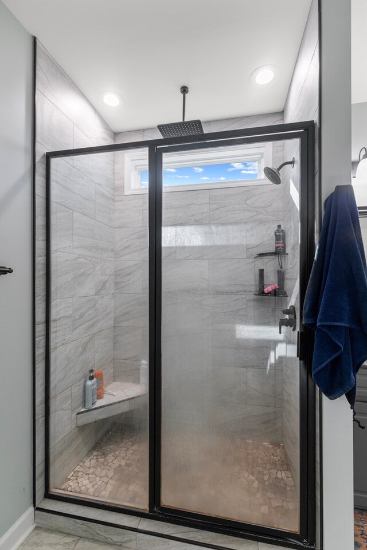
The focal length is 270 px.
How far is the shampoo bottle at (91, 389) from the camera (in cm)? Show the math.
Edges: (90, 369), (90, 408)
Actual span ≈ 23.1 cm
Apparent span = 408 - 369 = 39 px
Depth = focal length * actual span / apparent span = 270 * 23.1 / 39 = 159.9 cm
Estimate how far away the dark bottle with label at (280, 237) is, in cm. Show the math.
Edges: (280, 224), (280, 254)
Actual span ≈ 14.6 cm
Apparent span = 254 - 224 = 30 px
Depth = focal length * actual span / apparent span = 270 * 14.6 / 30 = 131.4 cm
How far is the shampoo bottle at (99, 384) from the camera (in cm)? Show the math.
Edges: (98, 370), (100, 399)
Actual span ≈ 17.2 cm
Apparent span = sqrt((100 - 98)^2 + (399 - 370)^2) = 29 px
Depth = focal length * actual span / apparent span = 270 * 17.2 / 29 = 160.1 cm
